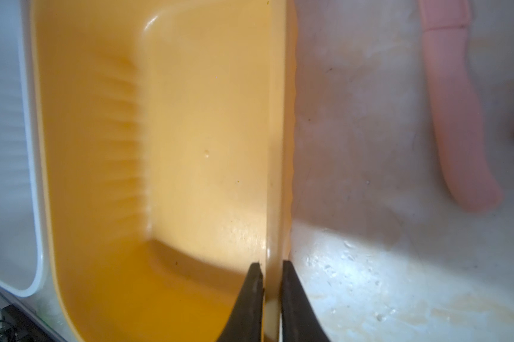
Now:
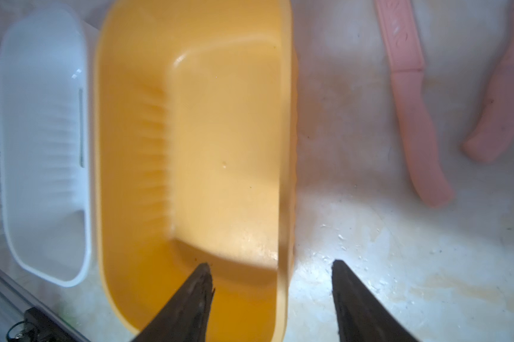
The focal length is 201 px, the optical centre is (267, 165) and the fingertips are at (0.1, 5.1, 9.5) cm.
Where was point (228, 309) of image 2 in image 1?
[210, 325]
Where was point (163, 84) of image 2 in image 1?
[132, 53]
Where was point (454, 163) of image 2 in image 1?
[503, 153]
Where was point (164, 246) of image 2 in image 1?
[140, 248]
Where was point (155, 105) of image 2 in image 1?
[122, 81]
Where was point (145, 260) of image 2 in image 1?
[115, 265]
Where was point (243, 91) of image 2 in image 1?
[229, 62]
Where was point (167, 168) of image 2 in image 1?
[140, 157]
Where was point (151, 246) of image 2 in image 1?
[124, 248]
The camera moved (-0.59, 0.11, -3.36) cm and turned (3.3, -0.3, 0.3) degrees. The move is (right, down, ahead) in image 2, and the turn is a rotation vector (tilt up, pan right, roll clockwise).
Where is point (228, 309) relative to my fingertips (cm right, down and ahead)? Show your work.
In image 1: (210, 325)
Lens distortion: small
With the camera's turn undone = (210, 325) rotated by (-3.3, 0.3, -0.3) degrees = (209, 345)
Disparity in y = 345 - 309 = 36 px
Pixels from centre = 345 - 165 = 180 px
Depth = (focal length * move down - pixels from centre * move ahead) / disparity = (201 * 0.11 - 180 * (-3.36)) / 36 = (22.11 - (-604.8)) / 36 = 626.91 / 36 = 17.4 cm
Right of the camera ≈ -3.4 cm
Down from the camera ≈ 11.7 cm
Offset = (right, down, depth) - fingertips = (-3.4, 11.7, 17.4) - (0.1, 5.1, 9.5) = (-3.5, 6.6, 7.9) cm
Would closing now pinch that exact spot? no
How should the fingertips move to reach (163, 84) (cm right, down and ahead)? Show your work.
In image 1: (132, 53)
Lens distortion: small
With the camera's turn undone = (132, 53) rotated by (-3.3, 0.3, -0.3) degrees = (137, 69)
Disparity in x = 137 - 163 = -26 px
Pixels from centre = 137 - 267 = -130 px
Depth = (focal length * move right - pixels from centre * move ahead) / disparity = (201 * (-0.59) - (-130) * (-3.36)) / (-26) = (-118.59 - 436.8) / (-26) = -555.39 / (-26) = 21.4 cm
Right of the camera ≈ -11.0 cm
Down from the camera ≈ -8.1 cm
Offset = (right, down, depth) - fingertips = (-11.0, -8.1, 21.4) - (0.1, 5.1, 9.5) = (-11.1, -13.2, 11.9) cm
Would closing now pinch that exact spot? no
